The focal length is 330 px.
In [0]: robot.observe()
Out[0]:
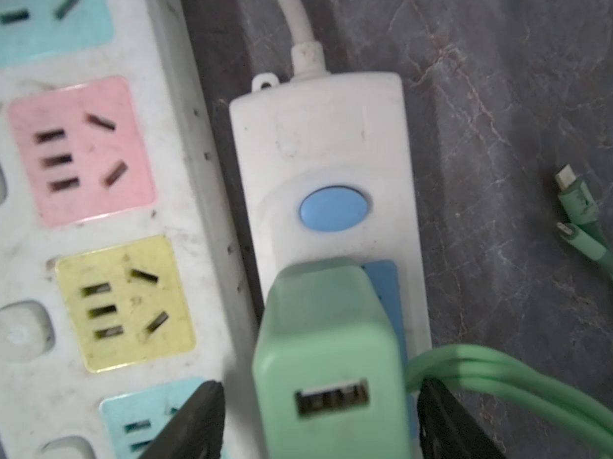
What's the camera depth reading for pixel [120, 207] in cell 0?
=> Roughly 0.098 m from the viewpoint.
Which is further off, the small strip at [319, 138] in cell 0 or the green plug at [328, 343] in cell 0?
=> My answer is the small strip.
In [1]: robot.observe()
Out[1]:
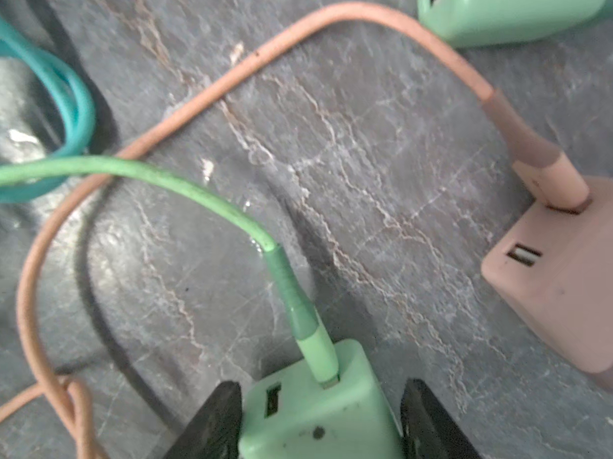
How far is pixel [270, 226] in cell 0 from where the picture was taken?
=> It's roughly 0.101 m from the lens.
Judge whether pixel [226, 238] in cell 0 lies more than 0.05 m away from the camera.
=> Yes.
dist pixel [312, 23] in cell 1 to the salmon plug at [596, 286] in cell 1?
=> About 0.100 m.
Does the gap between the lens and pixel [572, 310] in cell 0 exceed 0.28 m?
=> No.
